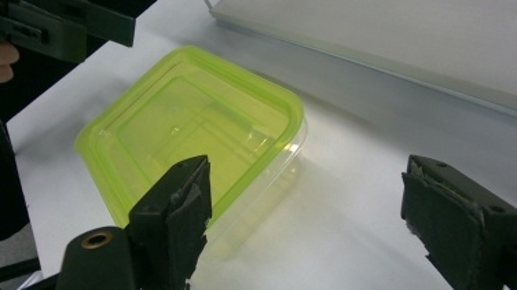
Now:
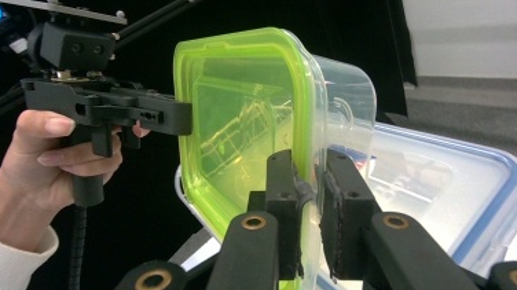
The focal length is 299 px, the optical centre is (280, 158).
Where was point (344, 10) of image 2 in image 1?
out of view
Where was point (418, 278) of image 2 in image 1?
on the gripper
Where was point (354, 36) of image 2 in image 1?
out of view
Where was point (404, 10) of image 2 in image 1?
out of view
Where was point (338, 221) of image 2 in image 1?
on the gripper
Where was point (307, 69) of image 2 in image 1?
moved
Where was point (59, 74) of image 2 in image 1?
out of view
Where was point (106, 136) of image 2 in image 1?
moved
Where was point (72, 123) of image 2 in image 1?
out of view
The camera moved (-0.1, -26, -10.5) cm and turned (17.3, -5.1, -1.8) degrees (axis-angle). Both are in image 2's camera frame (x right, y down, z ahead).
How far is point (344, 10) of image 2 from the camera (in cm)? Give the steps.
Match in image 1: out of view, so can't triangulate
Depth by eye: about 145.8 cm
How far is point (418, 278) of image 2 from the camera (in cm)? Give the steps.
Match in image 1: it moves with the camera, so can't triangulate
Depth by eye: about 5.1 cm
